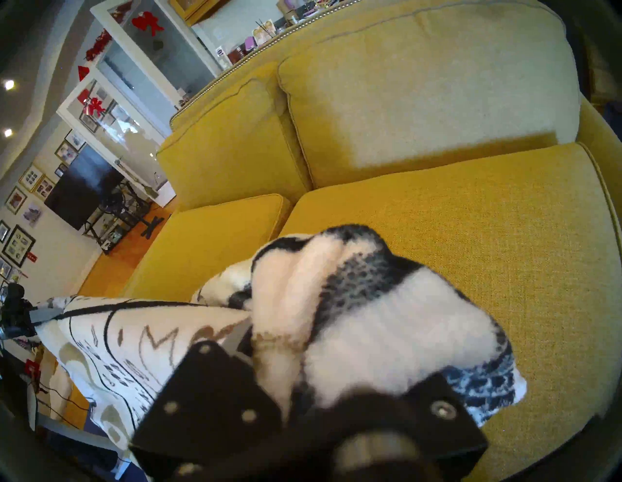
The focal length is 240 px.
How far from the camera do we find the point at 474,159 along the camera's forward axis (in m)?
0.362

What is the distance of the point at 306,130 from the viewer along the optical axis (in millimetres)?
564

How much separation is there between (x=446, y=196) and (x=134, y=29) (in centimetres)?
247.0

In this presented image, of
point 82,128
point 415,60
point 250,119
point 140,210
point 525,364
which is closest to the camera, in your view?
point 525,364

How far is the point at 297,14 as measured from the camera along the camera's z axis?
1.437 meters

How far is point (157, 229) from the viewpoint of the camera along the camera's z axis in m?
3.072

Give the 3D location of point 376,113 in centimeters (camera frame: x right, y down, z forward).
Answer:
(13.8, -24.7, 44.8)

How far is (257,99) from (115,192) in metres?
4.156

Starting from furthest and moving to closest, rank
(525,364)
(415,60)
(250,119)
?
(250,119) > (415,60) > (525,364)

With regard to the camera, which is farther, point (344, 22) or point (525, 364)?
point (344, 22)

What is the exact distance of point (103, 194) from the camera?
3417 millimetres

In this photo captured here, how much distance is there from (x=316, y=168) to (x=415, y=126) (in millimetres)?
266

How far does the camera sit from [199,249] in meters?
0.606

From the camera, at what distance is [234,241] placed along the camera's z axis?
1.831 ft

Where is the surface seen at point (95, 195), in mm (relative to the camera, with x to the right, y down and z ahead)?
(-3472, -708, 3381)

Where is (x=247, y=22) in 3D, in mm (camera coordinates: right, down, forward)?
(-484, -1758, 1651)

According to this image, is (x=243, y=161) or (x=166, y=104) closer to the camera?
(x=243, y=161)

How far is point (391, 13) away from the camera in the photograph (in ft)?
1.247

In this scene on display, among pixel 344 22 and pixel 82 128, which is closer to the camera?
pixel 344 22

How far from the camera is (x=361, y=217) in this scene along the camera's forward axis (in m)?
0.402

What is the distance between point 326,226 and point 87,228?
5.149m

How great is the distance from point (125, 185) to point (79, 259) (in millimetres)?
1707

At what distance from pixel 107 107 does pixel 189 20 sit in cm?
204.6
